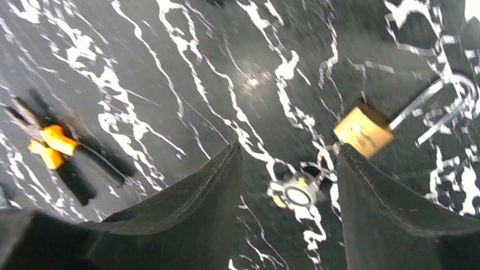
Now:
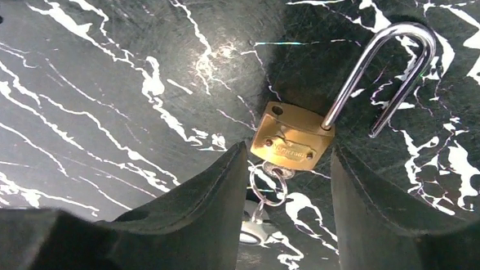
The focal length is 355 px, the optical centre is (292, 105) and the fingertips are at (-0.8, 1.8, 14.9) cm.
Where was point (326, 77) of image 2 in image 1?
[401, 95]
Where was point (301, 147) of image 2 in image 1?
[370, 139]
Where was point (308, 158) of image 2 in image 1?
[372, 147]
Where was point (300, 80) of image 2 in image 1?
[384, 93]
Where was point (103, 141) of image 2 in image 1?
[225, 100]
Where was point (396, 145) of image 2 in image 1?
[429, 156]
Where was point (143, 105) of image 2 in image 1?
[271, 81]
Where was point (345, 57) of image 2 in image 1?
[417, 86]
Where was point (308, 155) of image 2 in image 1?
[373, 146]
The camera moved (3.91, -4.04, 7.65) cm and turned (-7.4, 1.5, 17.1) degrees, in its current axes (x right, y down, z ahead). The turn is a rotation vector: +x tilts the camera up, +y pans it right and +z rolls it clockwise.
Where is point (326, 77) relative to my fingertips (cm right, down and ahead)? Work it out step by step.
In image 1: (401, 95)
Lens distortion: small
Corrected for the turn = (401, 95) rotated by (7.4, -1.5, -17.1) degrees = (378, 19)
Shift in y = 19 - 77 = -58 px
Pixels from centre = 19 - 105 = -86 px
Depth = (focal length * move down - pixels from centre * move ahead) / shift = (355 * (-4.04) - (-86) * 7.65) / (-58) = (-1434.2 - (-657.9)) / (-58) = -776.3 / (-58) = 13.4 cm
Right of the camera = (x - centre x) * depth / focal length = (326 - 292) * 13.4 / 355 = 1.3 cm
Down from the camera = (y - centre y) * depth / focal length = (77 - 105) * 13.4 / 355 = -1.1 cm
Offset = (right, down, depth) - fingertips = (1.3, -1.1, 13.4) - (-0.8, 1.8, 14.9) = (2.1, -2.9, -1.5) cm
Between the fingers? no
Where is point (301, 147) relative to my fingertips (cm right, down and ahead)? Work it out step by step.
In image 1: (370, 139)
Lens distortion: small
Corrected for the turn = (370, 139) rotated by (7.4, -1.5, -17.1) degrees = (360, 71)
Shift in y = 71 - 147 = -76 px
Pixels from centre = 71 - 105 = -34 px
Depth = (focal length * move down - pixels from centre * move ahead) / shift = (355 * (-4.04) - (-34) * 7.65) / (-76) = (-1434.2 - (-260.1)) / (-76) = -1174.1 / (-76) = 15.4 cm
Right of the camera = (x - centre x) * depth / focal length = (301 - 292) * 15.4 / 355 = 0.4 cm
Down from the camera = (y - centre y) * depth / focal length = (147 - 105) * 15.4 / 355 = 1.8 cm
Offset = (right, down, depth) - fingertips = (0.4, 1.8, 15.4) - (-0.8, 1.8, 14.9) = (1.2, 0.0, 0.5) cm
Between the fingers? yes
